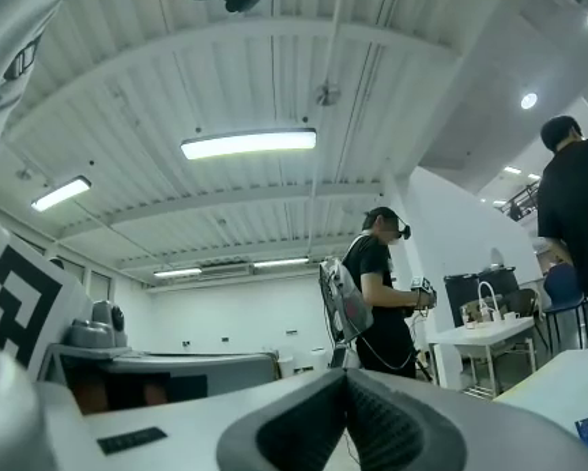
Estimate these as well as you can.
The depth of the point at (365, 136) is 2.1 m.
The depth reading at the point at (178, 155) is 2.2 m.
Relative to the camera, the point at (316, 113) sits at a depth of 1.9 m.
